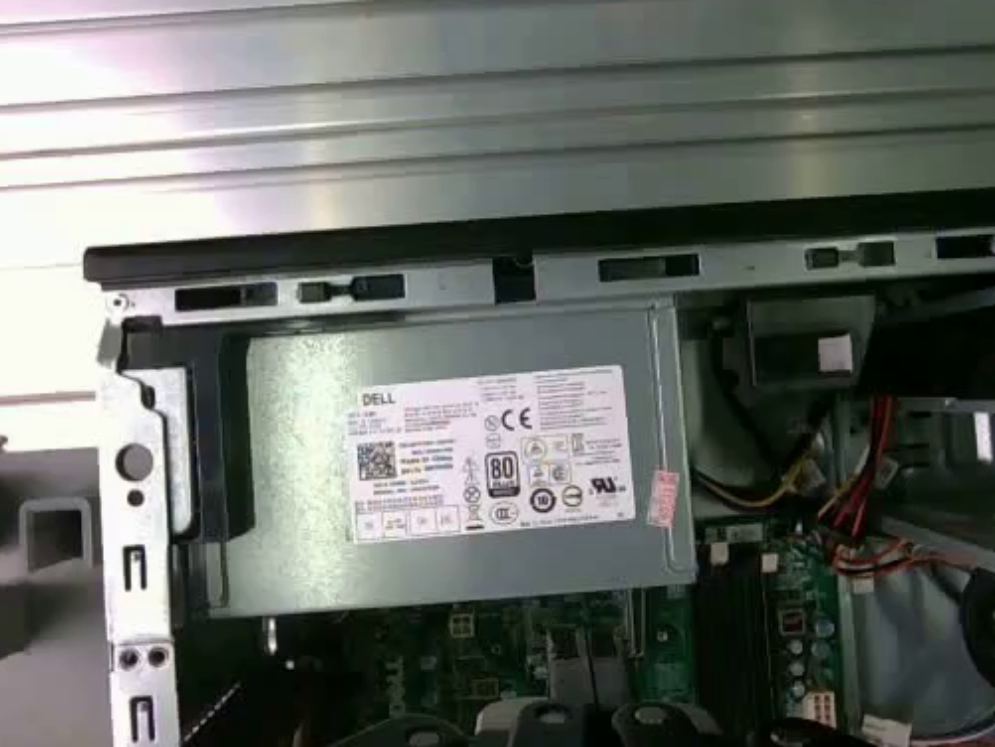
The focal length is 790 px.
If a hook dragged the grey box at pixel (296,563) horizontally until it reached the nearer side edge of the picture, would it move right or left?
(A) right
(B) left
(B) left
If the image were rotated by four quarter turns, would the grey box at pixel (296,563) sit on the right or left?
(A) right
(B) left
(B) left
